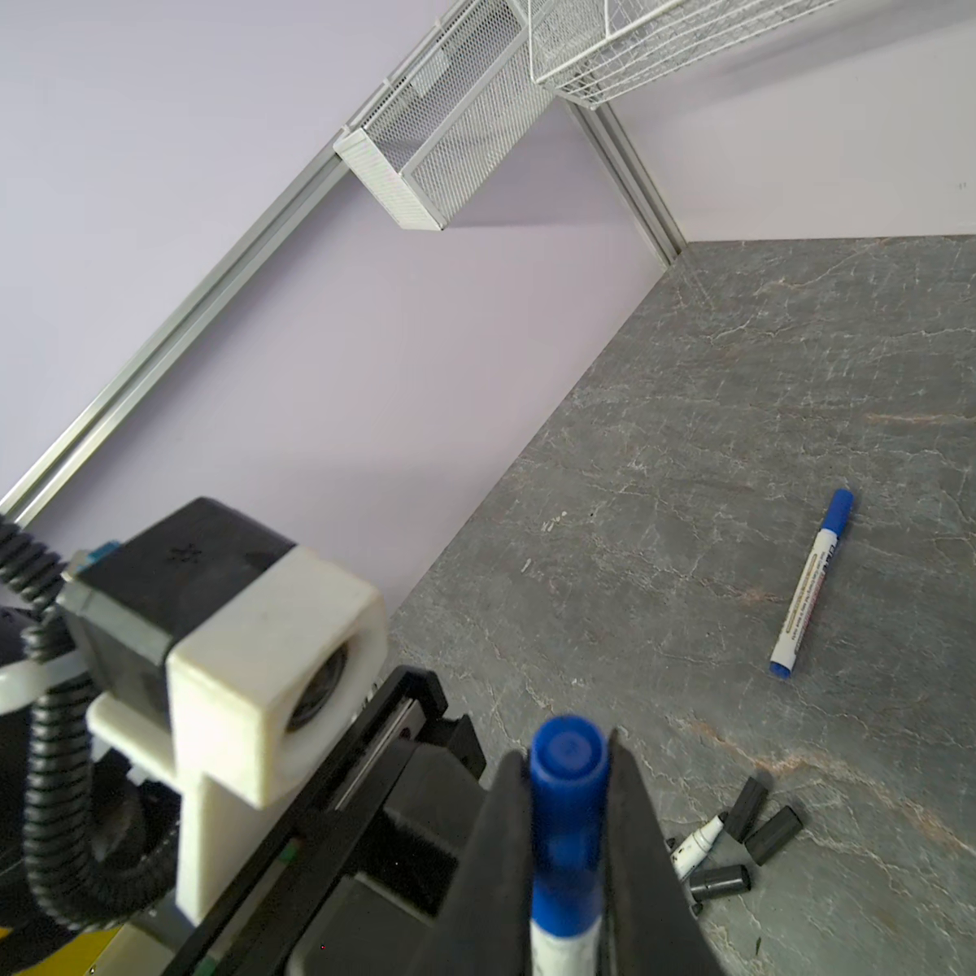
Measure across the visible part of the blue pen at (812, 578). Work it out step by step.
Actual size: about 13.8 cm
Opposite edges: (777, 676), (846, 489)
Size in pixels = sqrt((846 - 777)^2 + (676 - 489)^2) = 199 px
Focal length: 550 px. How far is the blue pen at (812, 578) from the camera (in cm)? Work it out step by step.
Distance from the camera = focal length * actual size / size in pixels = 550 * 13.8 / 199 = 38.1 cm
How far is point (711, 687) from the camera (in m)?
0.40
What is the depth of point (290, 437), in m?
0.65
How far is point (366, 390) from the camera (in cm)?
67.7
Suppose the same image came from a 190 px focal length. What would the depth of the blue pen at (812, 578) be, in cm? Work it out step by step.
Distance from the camera = focal length * actual size / size in pixels = 190 * 13.8 / 199 = 13.2 cm
